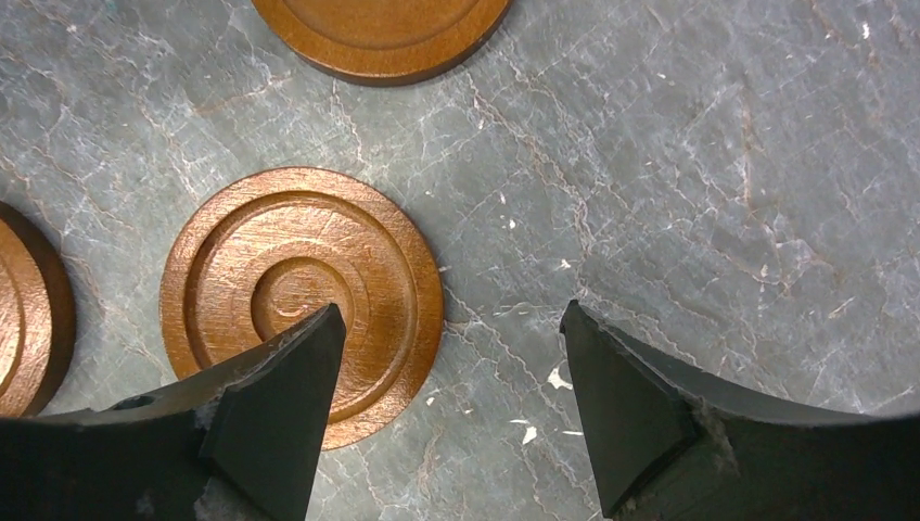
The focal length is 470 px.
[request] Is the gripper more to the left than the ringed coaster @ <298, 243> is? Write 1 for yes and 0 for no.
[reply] 0
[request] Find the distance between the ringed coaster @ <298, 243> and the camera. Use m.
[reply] Estimated at 0.181 metres.
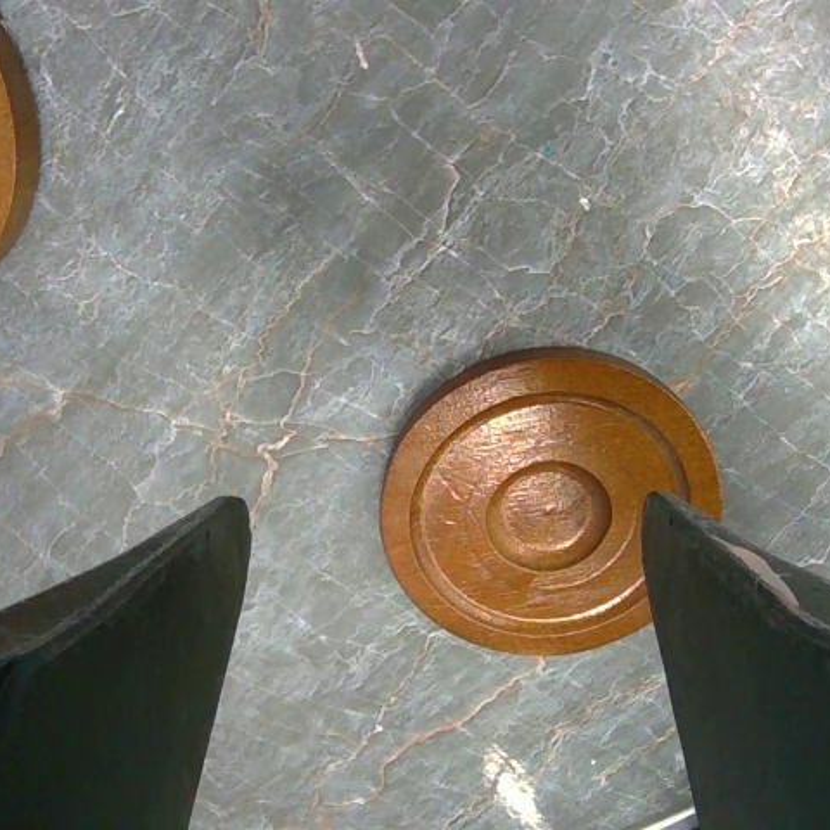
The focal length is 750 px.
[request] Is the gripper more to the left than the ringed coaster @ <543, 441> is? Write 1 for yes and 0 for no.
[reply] 1
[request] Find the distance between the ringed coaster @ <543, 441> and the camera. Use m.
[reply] Estimated at 0.229 metres.
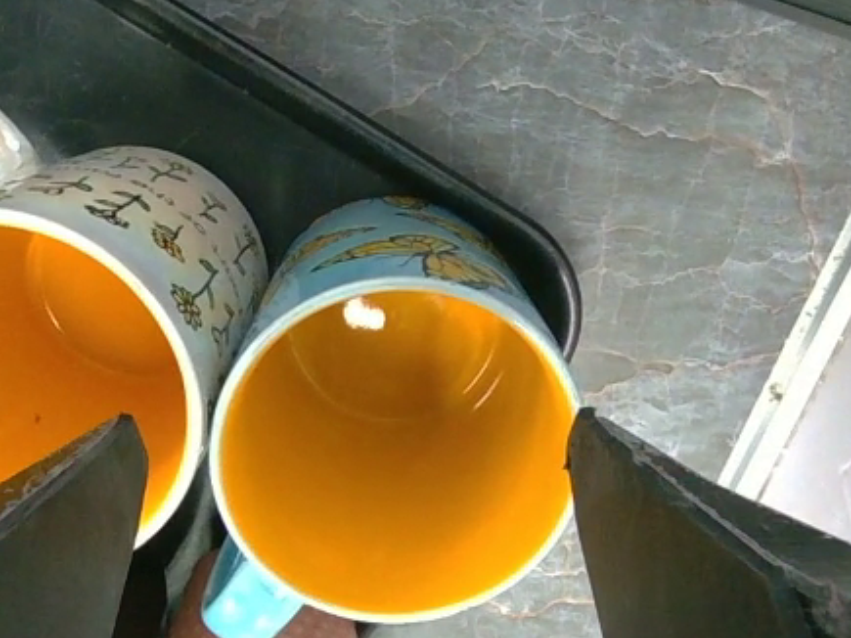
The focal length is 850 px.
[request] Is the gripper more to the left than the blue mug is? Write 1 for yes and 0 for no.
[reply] 1
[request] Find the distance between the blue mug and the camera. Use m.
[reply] Estimated at 0.299 metres.
